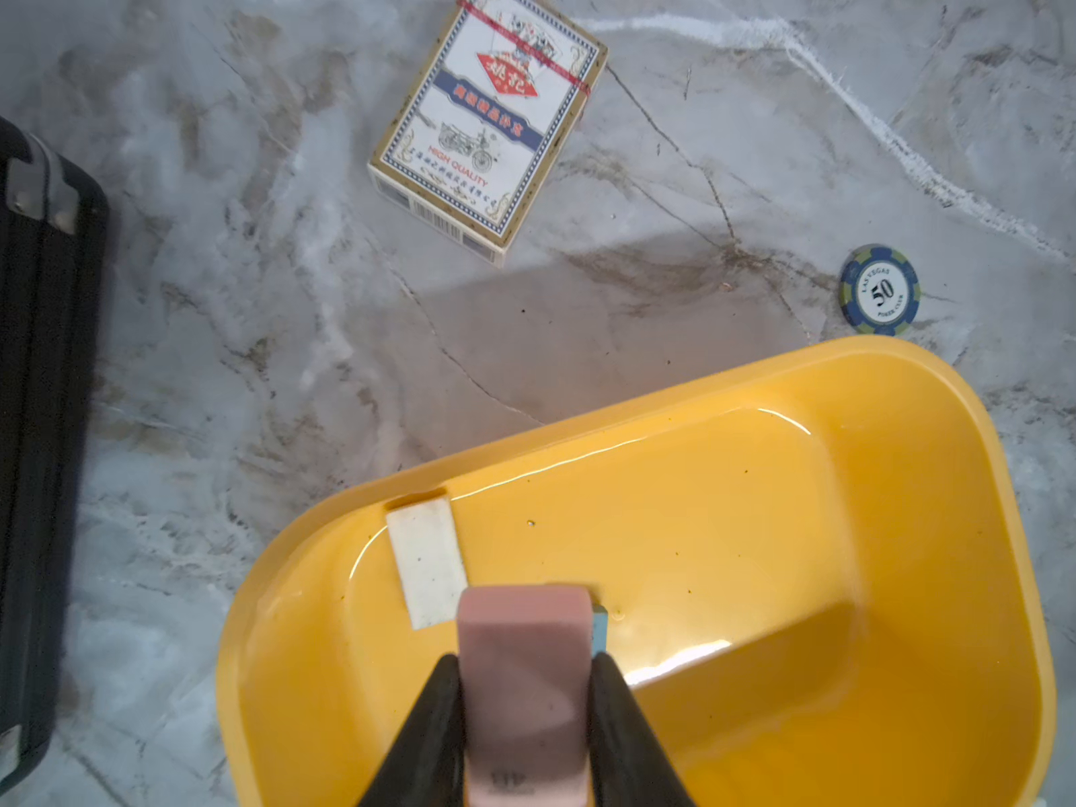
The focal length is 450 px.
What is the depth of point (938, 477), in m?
0.157
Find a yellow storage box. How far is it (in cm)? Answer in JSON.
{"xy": [981, 448], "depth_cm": 14.1}
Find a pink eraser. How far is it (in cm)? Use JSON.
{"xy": [524, 630], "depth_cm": 7.7}
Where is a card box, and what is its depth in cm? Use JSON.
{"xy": [487, 126], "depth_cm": 16.9}
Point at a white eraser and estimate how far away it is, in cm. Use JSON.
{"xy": [426, 563], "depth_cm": 17.4}
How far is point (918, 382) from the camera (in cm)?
14.5
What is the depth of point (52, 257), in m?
0.150
